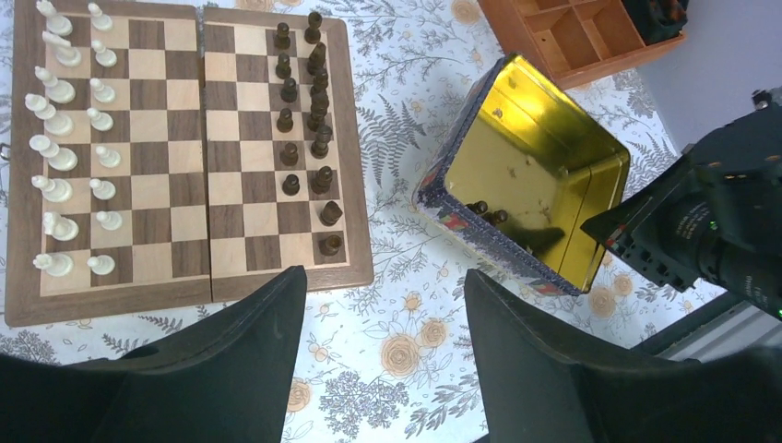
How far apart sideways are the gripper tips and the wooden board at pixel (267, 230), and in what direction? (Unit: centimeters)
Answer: It's 11.2 centimeters to the left.
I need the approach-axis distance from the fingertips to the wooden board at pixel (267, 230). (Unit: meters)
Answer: Looks like 0.146 meters.
